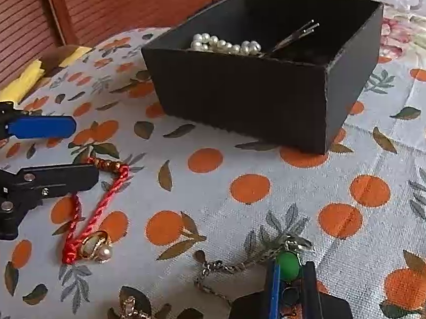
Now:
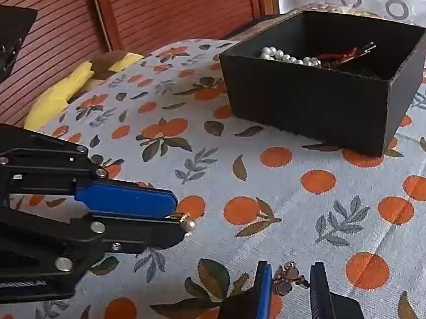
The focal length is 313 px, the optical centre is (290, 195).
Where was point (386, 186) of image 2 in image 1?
[330, 190]
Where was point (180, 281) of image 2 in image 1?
[103, 313]
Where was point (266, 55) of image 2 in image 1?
[196, 43]
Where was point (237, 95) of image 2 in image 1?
[164, 91]
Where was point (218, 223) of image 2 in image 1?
[140, 244]
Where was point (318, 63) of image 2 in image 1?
[256, 47]
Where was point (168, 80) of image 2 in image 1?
[106, 76]
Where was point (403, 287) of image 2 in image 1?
hidden
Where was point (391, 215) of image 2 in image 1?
[335, 227]
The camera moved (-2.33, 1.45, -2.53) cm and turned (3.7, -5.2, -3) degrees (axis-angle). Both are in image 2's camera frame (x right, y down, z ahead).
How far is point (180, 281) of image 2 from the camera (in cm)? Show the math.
Match in image 1: (103, 313)
Lens distortion: too large to triangulate
Depth ≈ 15.0 cm
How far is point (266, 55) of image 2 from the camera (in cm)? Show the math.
Match in image 1: (196, 43)
Lens distortion: too large to triangulate
Depth ≈ 23.5 cm
